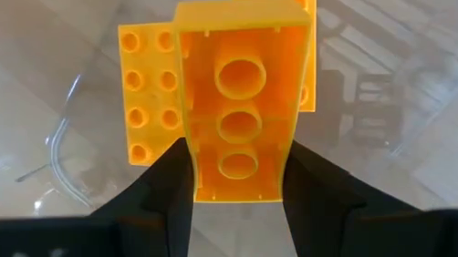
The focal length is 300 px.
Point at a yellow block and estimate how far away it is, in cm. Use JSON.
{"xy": [241, 35], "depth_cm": 7.5}
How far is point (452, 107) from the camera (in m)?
0.12
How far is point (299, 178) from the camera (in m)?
0.08
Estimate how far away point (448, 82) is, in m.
0.12
